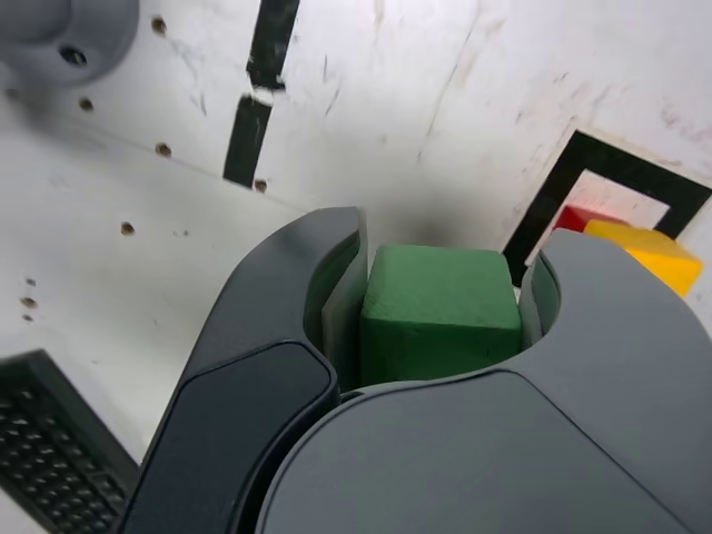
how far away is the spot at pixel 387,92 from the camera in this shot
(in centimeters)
around 24.7 centimeters

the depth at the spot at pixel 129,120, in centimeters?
around 26.3 centimeters

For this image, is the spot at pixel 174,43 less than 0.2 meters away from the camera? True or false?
false

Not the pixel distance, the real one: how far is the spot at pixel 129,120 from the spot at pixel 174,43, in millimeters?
around 55 millimeters

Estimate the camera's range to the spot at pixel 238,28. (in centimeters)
around 23.6 centimeters

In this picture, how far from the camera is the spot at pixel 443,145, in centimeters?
around 25.9 centimeters

